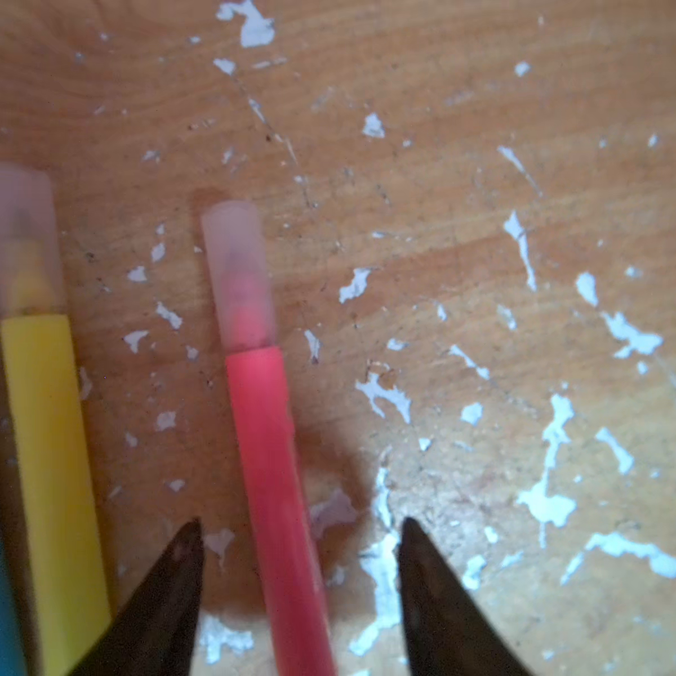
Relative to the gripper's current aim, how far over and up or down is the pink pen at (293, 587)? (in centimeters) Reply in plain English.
Lining up the fingers on the pink pen at (293, 587) means moving them 0.1 cm to the right and 1.3 cm down.

